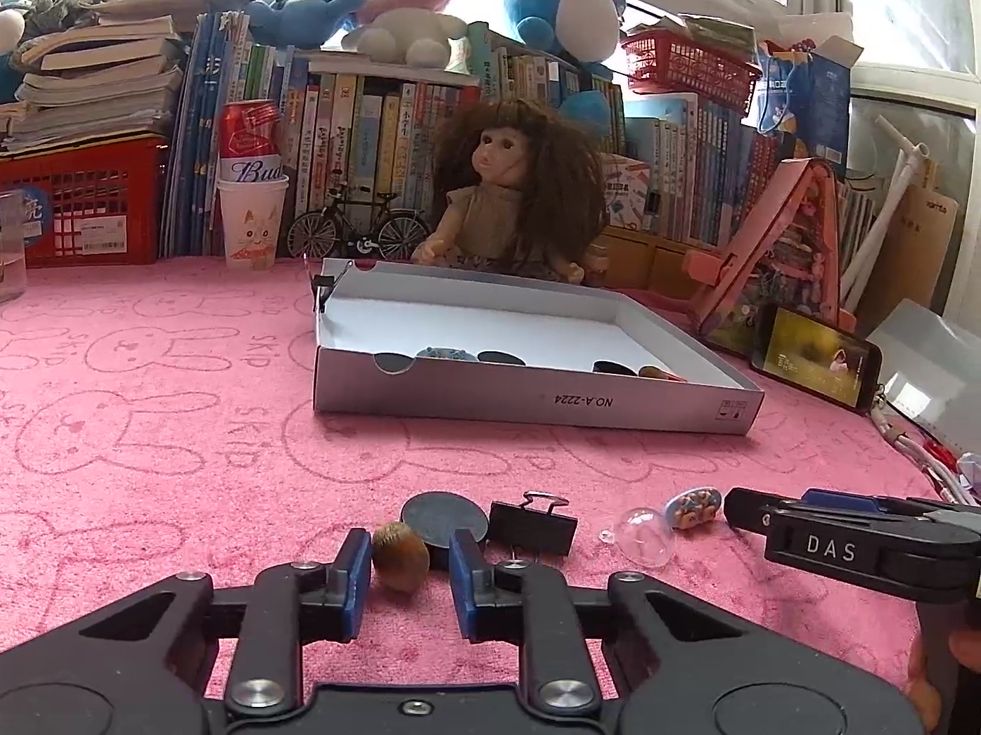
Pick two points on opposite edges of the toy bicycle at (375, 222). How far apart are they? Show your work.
Physical size ≈ 15.8 cm
Edges: (294, 219), (426, 224)
Apparent size = √((426 - 294)² + (224 - 219)²) = 132 px
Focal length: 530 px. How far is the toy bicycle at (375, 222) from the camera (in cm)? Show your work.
Depth = focal length · physical size / apparent size = 530 · 15.8 / 132 = 63.4 cm
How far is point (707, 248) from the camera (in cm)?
69.3
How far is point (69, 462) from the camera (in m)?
0.200
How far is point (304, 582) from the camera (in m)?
0.101
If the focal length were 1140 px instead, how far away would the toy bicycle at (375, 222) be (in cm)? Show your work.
Depth = focal length · physical size / apparent size = 1140 · 15.8 / 132 = 136.5 cm
